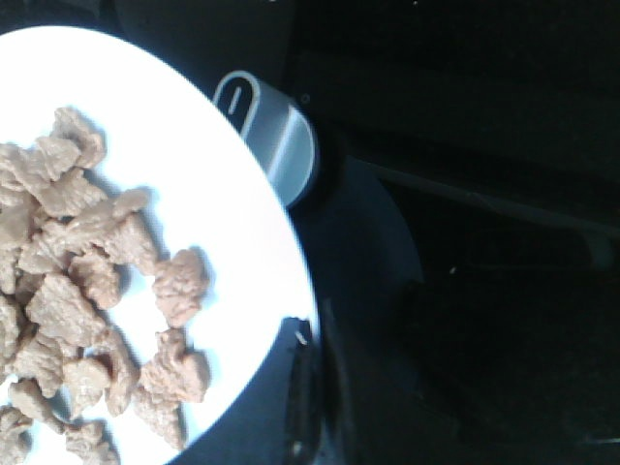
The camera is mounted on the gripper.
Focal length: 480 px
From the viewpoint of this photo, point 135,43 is 21.8 centimetres away.
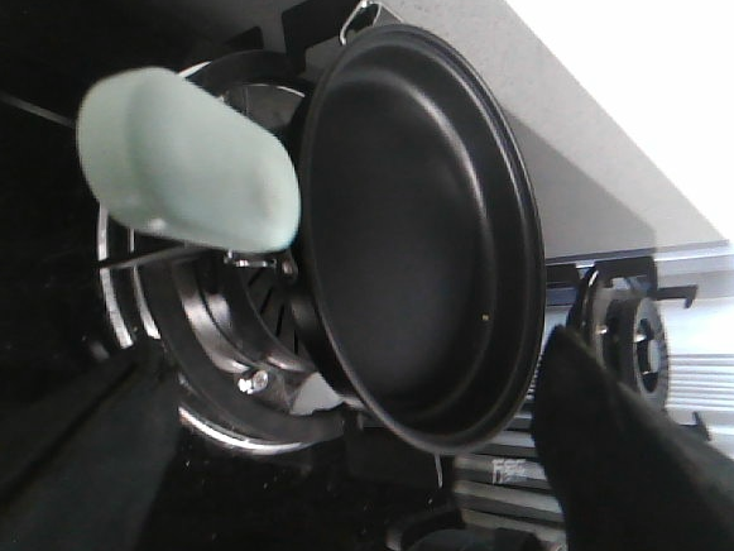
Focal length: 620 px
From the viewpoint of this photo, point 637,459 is 8.5 centimetres away.
